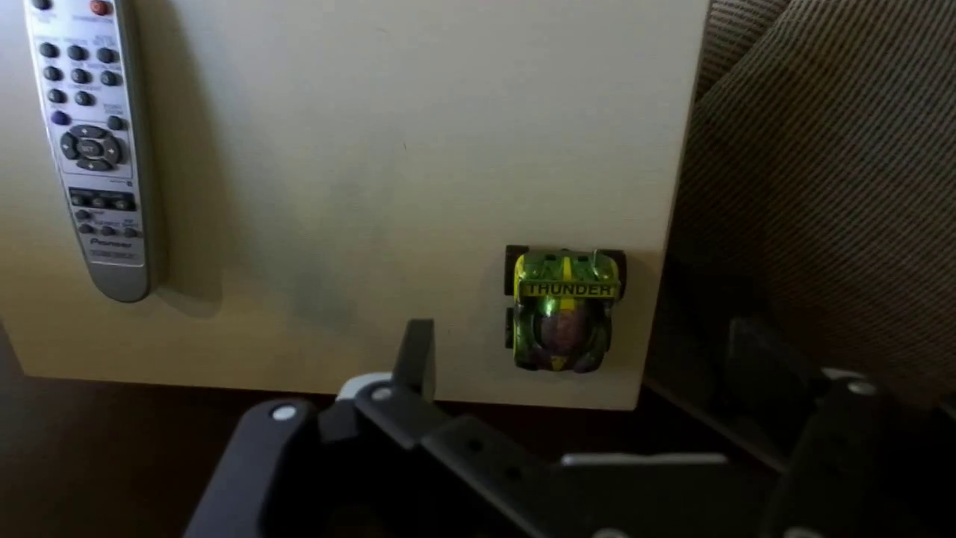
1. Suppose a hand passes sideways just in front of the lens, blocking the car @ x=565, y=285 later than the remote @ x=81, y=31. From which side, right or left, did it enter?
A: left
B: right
A: left
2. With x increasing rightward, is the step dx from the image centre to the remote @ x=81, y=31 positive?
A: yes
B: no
B: no
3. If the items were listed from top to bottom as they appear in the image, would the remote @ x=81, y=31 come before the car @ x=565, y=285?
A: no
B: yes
B: yes
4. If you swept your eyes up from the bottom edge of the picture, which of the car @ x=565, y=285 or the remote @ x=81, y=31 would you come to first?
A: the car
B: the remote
A: the car
